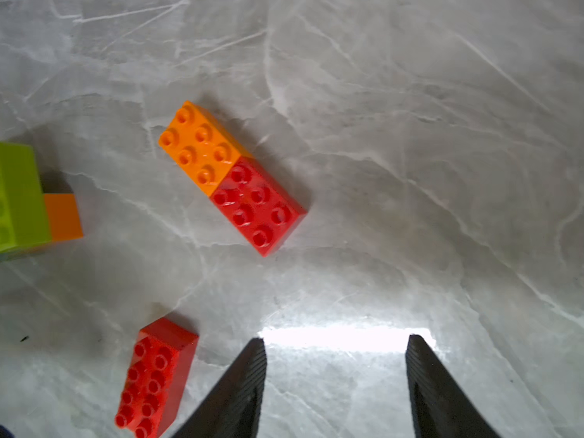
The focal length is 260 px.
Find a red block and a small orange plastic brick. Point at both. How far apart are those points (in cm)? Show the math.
Red block: at (166, 345), depth ≈ 16.7 cm
Small orange plastic brick: at (197, 141), depth ≈ 15.4 cm
Offset across the image ≈ 12.1 cm
Depth offset = 16.7 − 15.4 = 1.3 cm
Total distance = √(offset across the image² + depth offset²) = √(12.1² + 1.3²) = 12.2 cm
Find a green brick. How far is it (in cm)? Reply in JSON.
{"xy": [19, 222], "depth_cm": 16.5}
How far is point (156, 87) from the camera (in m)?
0.183
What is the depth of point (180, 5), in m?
0.177
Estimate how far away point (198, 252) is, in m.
0.182
